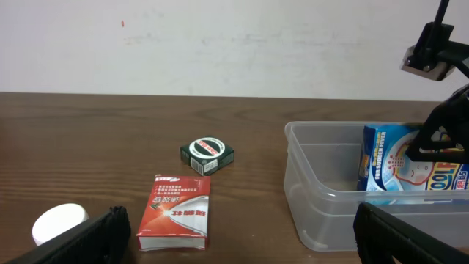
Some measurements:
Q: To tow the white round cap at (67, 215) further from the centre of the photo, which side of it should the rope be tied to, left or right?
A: left
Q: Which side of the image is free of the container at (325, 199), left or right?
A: left
